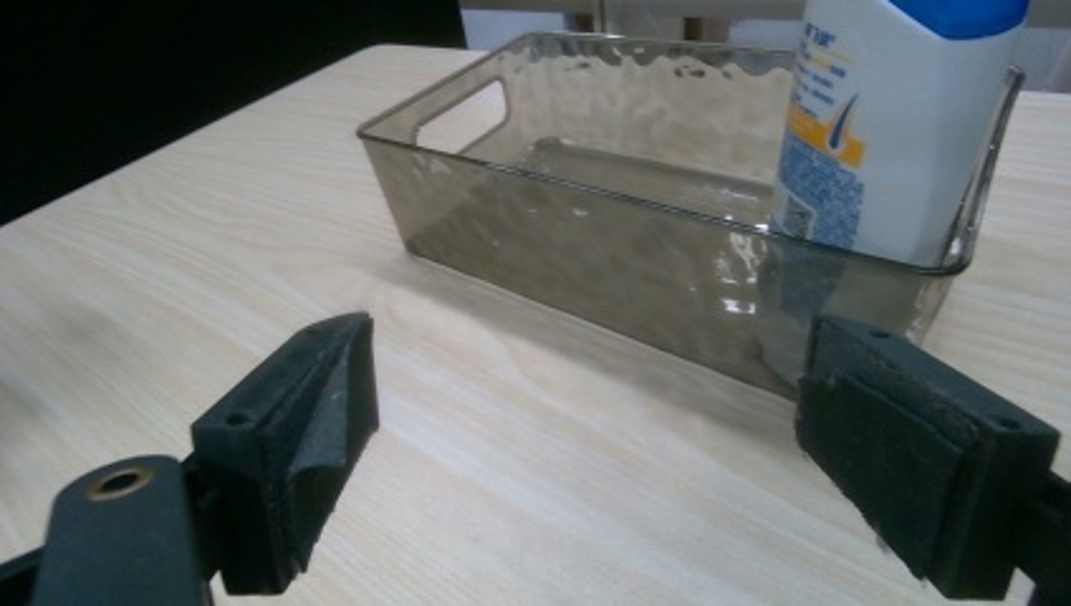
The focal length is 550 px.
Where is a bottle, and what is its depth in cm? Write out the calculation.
Pixel: (903, 59)
Edge pixels: (795, 93), (984, 136)
Size in pixels = √((984 - 795)² + (136 - 93)²) = 194 px
Physical size ≈ 4.8 cm
Depth = focal length · physical size / size in pixels = 550 · 4.8 / 194 = 13.6 cm
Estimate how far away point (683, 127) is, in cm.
34.1
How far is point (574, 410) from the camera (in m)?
0.227
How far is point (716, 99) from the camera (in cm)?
32.0
